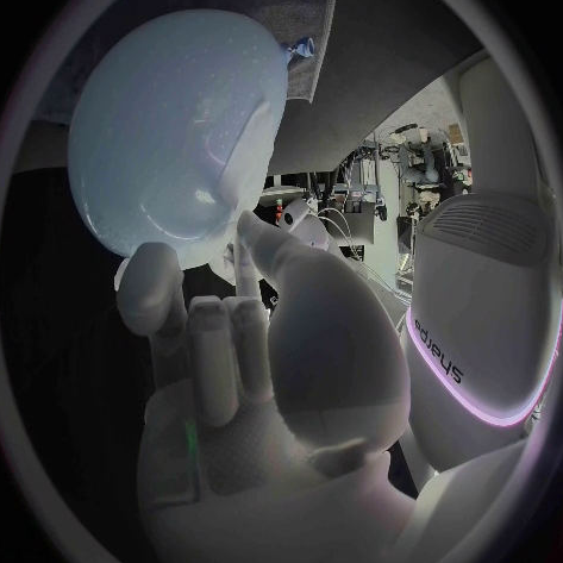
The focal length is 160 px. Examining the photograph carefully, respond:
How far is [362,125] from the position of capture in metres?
0.25

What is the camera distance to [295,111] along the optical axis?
229 mm

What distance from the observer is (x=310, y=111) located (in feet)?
0.75

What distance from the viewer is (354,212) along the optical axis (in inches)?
52.18

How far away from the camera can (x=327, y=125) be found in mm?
272

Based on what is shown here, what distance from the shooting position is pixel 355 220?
4.388ft

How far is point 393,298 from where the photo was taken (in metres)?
0.46

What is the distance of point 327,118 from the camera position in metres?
0.25

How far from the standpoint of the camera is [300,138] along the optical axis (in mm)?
333
